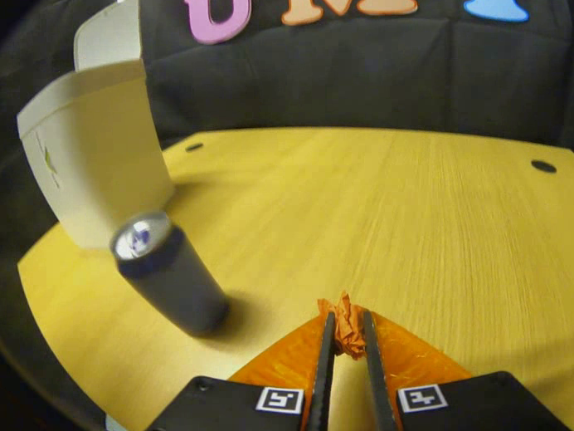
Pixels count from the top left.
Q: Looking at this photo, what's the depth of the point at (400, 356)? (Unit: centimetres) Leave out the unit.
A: 9.0
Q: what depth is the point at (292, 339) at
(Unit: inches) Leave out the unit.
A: 4.6
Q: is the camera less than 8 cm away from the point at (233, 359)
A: No.
